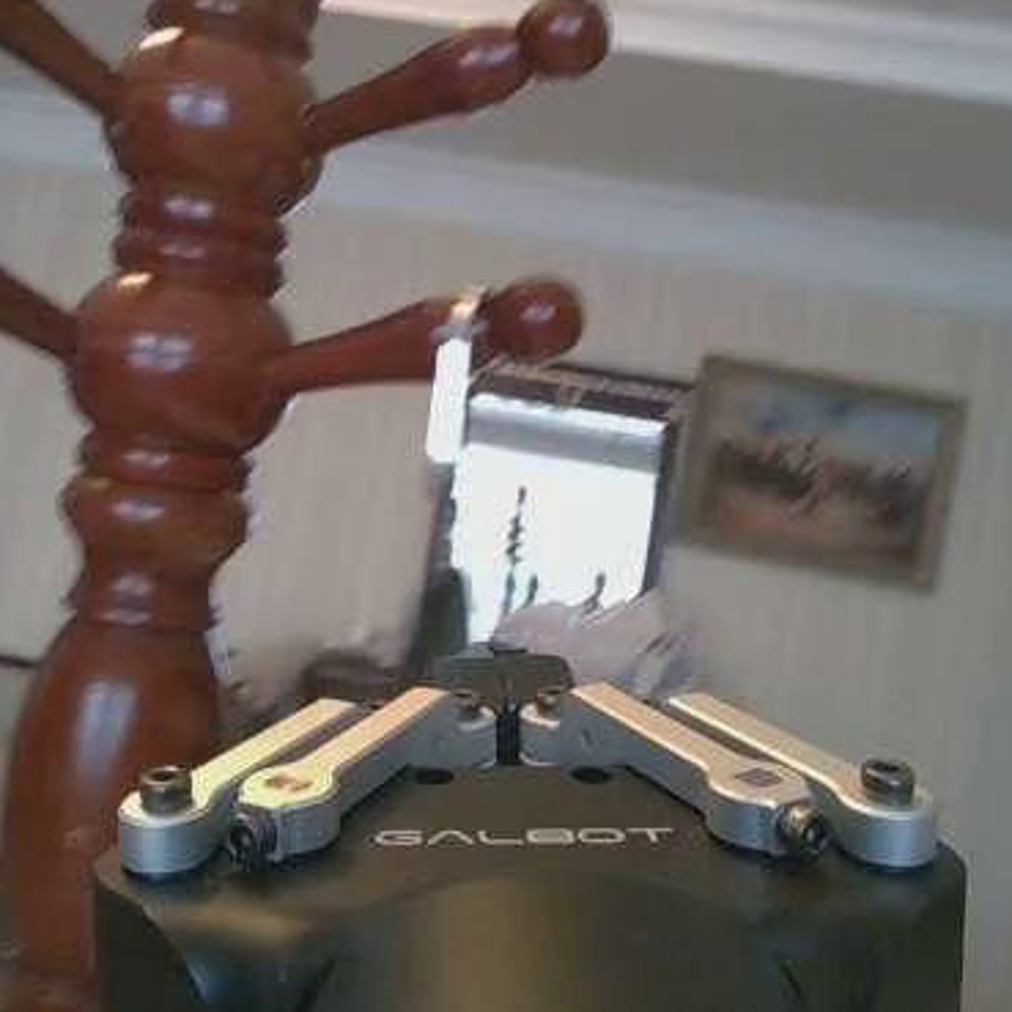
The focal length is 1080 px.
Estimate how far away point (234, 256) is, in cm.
39.4
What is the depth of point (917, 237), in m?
3.410
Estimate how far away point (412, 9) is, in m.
2.576
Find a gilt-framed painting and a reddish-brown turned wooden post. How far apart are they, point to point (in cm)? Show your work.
Gilt-framed painting: at (807, 467), depth ≈ 335.7 cm
Reddish-brown turned wooden post: at (182, 357), depth ≈ 37.8 cm
Difference in the image plane ≈ 125.9 cm
Depth difference = 335.7 − 37.8 = 297.9 cm
Total distance = √(difference in the image plane² + depth difference²) = √(125.9² + 297.9²) = 323.4 cm
